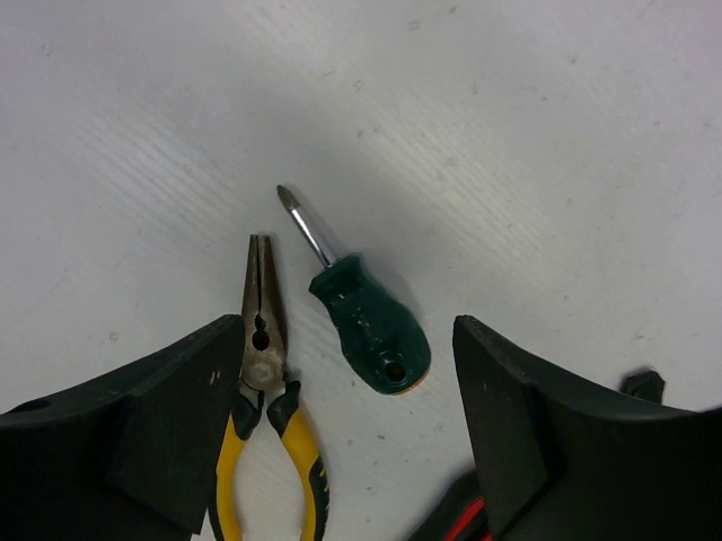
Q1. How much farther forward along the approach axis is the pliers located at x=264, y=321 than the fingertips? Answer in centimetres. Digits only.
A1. 2.3

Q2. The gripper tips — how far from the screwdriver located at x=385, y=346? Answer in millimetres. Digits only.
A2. 30

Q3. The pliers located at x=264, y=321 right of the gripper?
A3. nope

